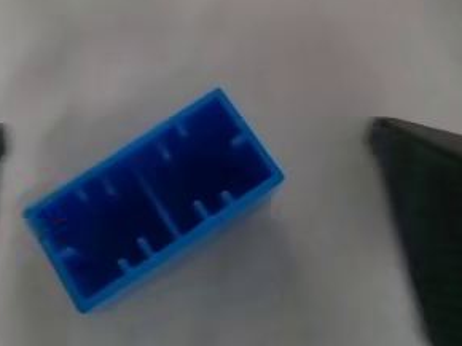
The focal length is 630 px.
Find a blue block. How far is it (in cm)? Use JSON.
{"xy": [195, 171], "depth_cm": 10.1}
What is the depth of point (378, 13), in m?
0.12
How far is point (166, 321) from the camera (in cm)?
10.2
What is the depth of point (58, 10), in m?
0.12
